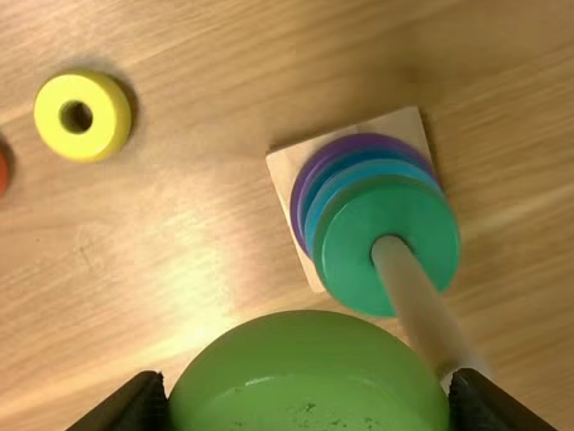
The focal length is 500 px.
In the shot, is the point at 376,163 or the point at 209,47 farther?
the point at 209,47

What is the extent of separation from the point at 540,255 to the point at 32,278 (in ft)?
1.01

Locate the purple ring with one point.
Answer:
(314, 173)

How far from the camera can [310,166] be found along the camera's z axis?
247mm

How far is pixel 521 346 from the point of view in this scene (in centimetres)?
30.9

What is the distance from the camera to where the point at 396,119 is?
255mm

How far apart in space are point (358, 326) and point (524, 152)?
0.24 m

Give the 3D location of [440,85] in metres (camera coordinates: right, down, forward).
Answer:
(0.084, -0.072, 0.270)

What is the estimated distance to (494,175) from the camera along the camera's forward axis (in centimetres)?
28.2

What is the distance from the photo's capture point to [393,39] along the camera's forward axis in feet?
0.87

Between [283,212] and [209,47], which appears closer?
[209,47]

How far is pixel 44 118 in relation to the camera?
258 millimetres

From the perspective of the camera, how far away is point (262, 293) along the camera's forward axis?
0.30 m

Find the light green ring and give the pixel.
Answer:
[309, 383]

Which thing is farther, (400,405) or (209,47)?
(209,47)

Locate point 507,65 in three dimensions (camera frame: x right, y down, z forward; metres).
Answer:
(0.121, -0.082, 0.267)

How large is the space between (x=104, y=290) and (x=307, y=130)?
0.512 ft

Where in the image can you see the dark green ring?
(358, 239)

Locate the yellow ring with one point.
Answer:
(52, 119)

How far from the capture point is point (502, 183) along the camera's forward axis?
11.14 inches

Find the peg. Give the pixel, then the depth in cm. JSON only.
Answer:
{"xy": [414, 288], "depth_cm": 14.6}
